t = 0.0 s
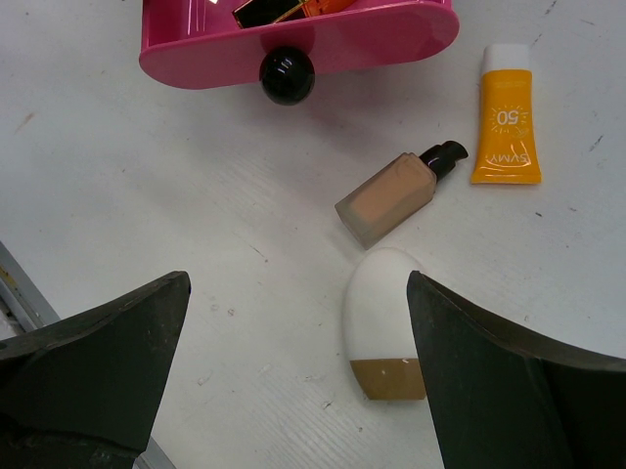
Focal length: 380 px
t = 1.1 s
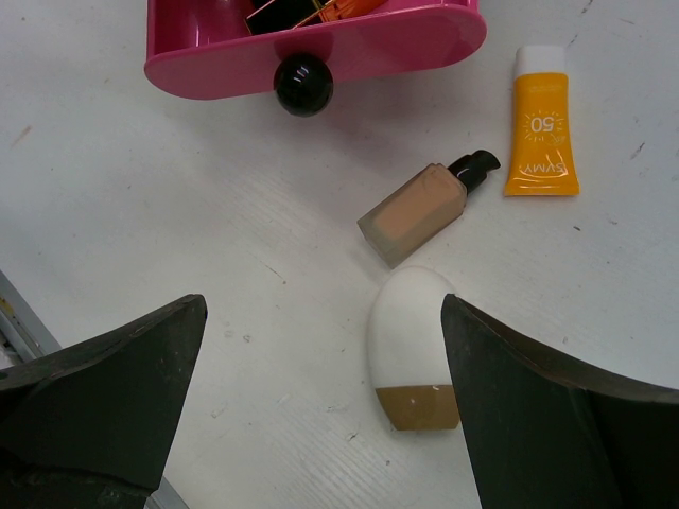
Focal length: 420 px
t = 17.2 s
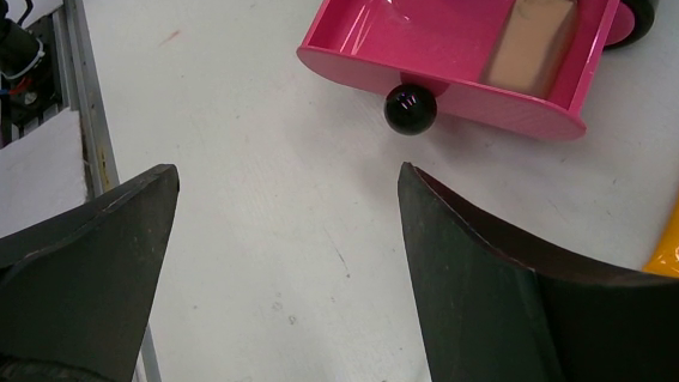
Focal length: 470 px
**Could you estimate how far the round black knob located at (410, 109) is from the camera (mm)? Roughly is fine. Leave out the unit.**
264

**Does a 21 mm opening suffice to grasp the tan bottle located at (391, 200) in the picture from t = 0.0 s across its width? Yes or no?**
no

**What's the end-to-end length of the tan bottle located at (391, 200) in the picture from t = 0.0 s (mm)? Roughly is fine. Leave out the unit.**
101

